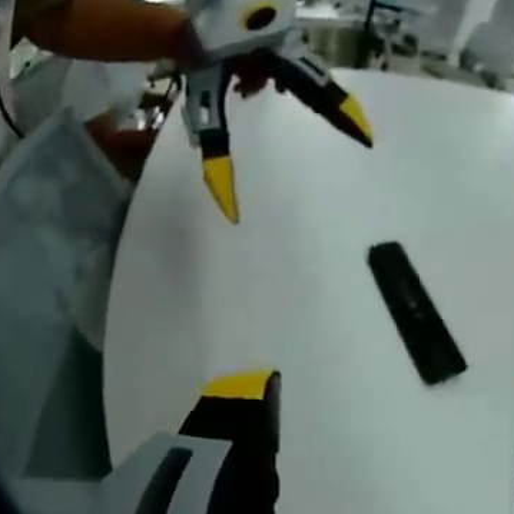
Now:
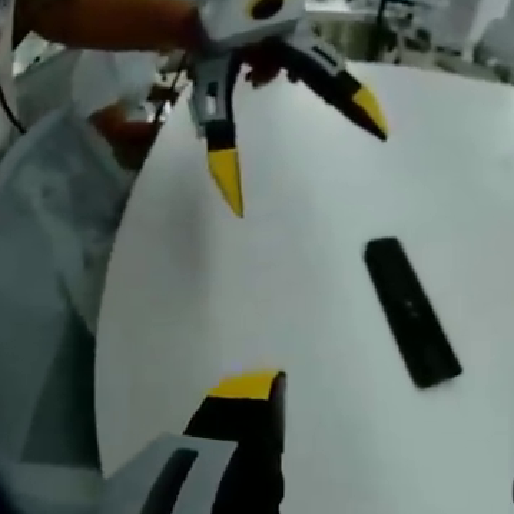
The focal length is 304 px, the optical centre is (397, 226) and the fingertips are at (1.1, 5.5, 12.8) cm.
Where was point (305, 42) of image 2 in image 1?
[294, 52]
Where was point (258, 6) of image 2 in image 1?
[252, 17]
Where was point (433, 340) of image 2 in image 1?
[439, 339]
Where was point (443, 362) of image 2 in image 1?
[449, 360]
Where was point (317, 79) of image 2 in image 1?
[304, 89]
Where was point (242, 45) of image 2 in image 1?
[233, 55]
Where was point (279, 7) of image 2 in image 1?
[272, 19]
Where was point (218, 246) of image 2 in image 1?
[217, 253]
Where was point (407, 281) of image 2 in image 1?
[411, 284]
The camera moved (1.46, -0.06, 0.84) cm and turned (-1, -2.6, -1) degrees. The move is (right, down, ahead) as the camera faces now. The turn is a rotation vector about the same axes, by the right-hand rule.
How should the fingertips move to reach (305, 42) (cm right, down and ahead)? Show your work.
Same point in image 1: (294, 52)
Lens distortion: too large to triangulate
Estimated depth ≈ 20.7 cm
Right of the camera ≈ -7.5 cm
Down from the camera ≈ -15.1 cm
From the fingertips = (right, down, depth) − fingertips = (-7.5, -15.1, 20.7) − (1.1, 5.5, 12.8) = (-8.6, -20.6, 7.9) cm
Between the fingers? no
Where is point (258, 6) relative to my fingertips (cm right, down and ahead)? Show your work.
Same point in image 1: (252, 17)
Lens distortion: too large to triangulate
Estimated depth ≈ 14.4 cm
Right of the camera ≈ -9.1 cm
Down from the camera ≈ -14.4 cm
From the fingertips = (right, down, depth) − fingertips = (-9.1, -14.4, 14.4) − (1.1, 5.5, 12.8) = (-10.2, -19.9, 1.6) cm
Between the fingers? no
